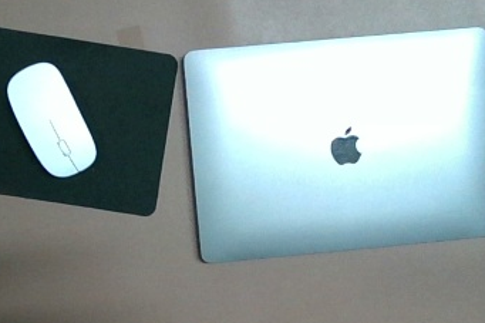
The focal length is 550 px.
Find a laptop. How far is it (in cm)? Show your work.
Pixel: (346, 143)
Opposite edges: (334, 40), (351, 248)
Apparent size = √((351 − 334)² + (248 − 40)²) = 209 px
True size ≈ 20.8 cm
Distance from the camera = focal length × true size ÷ apparent size = 550 × 20.8 ÷ 209 = 54.7 cm
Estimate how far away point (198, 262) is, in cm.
56.0
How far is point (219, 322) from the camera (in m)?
0.566
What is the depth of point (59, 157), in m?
0.528
